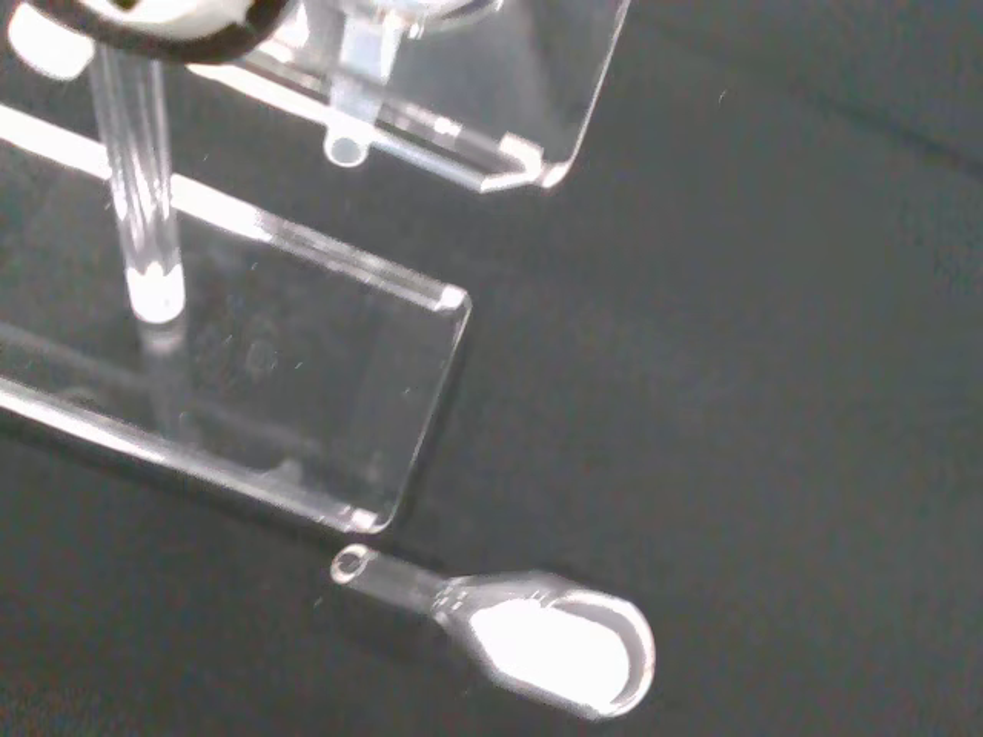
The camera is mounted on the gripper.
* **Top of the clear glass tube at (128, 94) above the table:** 4.8 in.
